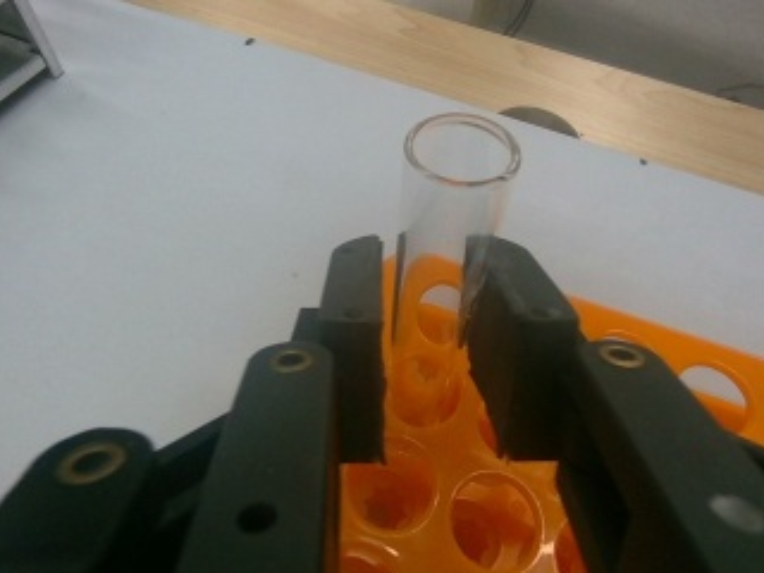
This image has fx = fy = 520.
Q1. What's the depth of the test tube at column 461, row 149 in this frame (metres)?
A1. about 0.074 metres

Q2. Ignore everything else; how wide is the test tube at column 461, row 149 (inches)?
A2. about 0.5 inches

